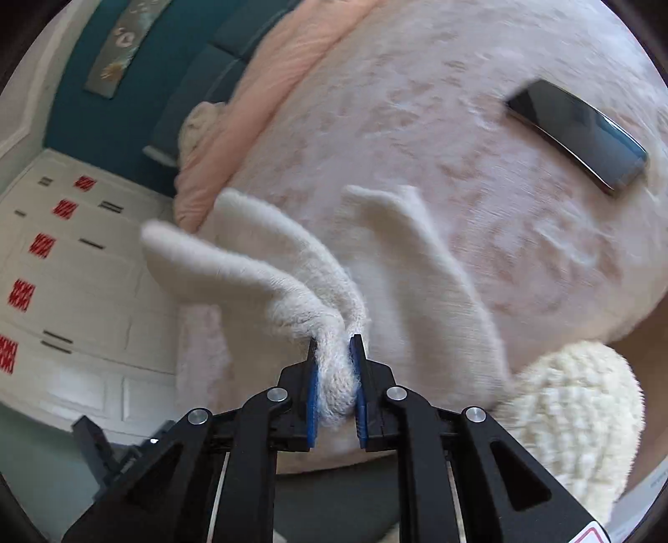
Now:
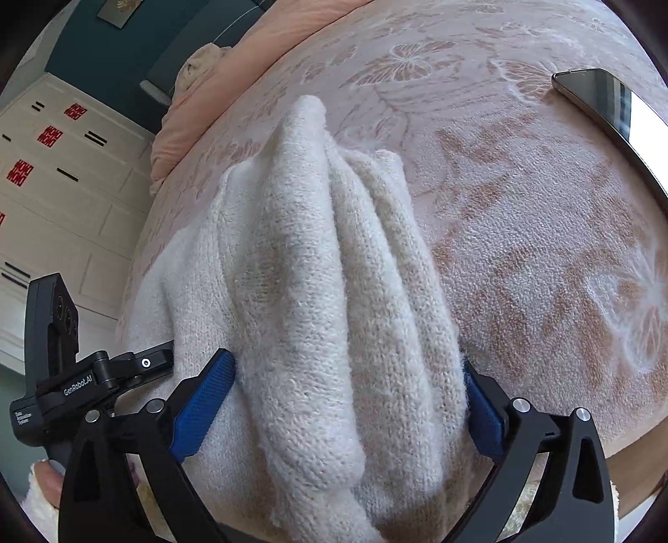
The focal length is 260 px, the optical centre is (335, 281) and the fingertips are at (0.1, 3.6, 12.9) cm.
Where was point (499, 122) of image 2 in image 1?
[474, 150]
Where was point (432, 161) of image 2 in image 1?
[440, 185]
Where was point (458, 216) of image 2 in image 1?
[462, 215]
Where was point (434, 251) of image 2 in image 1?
[454, 238]
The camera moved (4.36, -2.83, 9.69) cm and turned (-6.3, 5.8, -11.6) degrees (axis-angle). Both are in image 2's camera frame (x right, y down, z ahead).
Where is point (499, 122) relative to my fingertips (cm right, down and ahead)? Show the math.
In image 1: (474, 150)
Lens distortion: too large to triangulate
Depth by eye ≈ 11.5 cm
Right of the camera ≈ 10.2 cm
Down from the camera ≈ -9.9 cm
Offset = (right, down, depth) - fingertips = (10.2, -9.9, 11.5) - (0.1, 3.6, 12.9) = (10.1, -13.5, -1.4) cm
If I closed now, would that point be between the fingertips? no
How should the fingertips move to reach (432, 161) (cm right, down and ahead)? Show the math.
In image 1: (440, 185)
Lens distortion: too large to triangulate
Depth by eye ≈ 13.6 cm
Right of the camera ≈ 5.8 cm
Down from the camera ≈ -7.2 cm
Offset = (right, down, depth) - fingertips = (5.8, -7.2, 13.6) - (0.1, 3.6, 12.9) = (5.7, -10.8, 0.7) cm
If I closed now, would that point be between the fingertips? no
